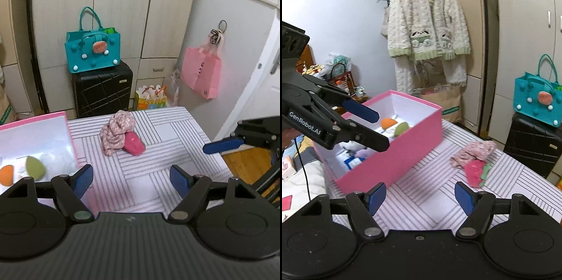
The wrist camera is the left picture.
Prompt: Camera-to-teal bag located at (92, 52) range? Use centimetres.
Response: 79.1 cm

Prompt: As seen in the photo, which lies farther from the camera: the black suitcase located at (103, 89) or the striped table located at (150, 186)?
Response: the black suitcase

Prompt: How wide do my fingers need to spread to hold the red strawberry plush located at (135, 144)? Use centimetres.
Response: 5.8 cm

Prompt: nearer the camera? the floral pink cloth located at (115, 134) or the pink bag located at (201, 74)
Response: the floral pink cloth

